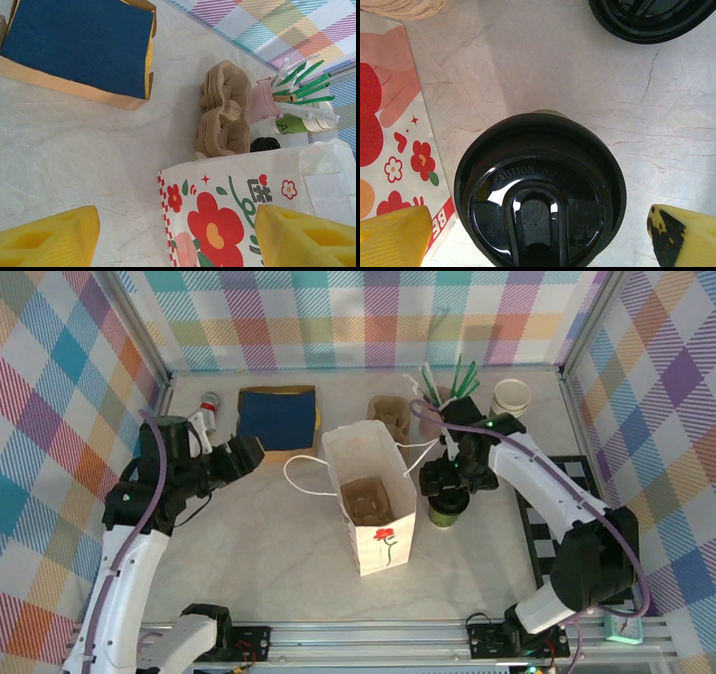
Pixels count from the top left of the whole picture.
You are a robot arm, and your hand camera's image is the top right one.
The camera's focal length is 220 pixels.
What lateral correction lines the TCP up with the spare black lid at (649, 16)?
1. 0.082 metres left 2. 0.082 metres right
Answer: 2. 0.082 metres right
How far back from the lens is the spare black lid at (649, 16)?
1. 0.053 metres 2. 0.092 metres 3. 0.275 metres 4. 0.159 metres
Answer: 4. 0.159 metres
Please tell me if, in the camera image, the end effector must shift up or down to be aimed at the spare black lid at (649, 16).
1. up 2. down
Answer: 1. up
